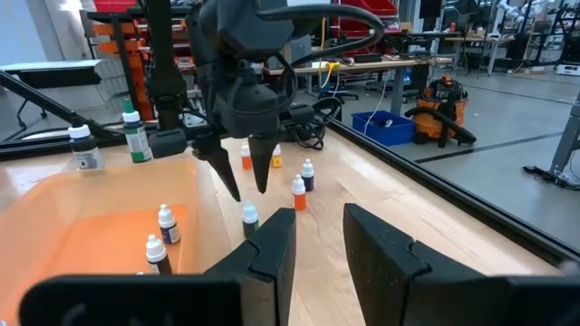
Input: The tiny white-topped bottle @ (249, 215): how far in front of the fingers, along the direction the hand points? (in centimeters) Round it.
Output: 20
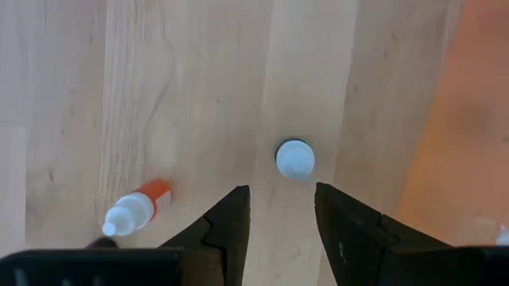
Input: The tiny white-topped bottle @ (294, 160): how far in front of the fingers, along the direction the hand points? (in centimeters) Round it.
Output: 2
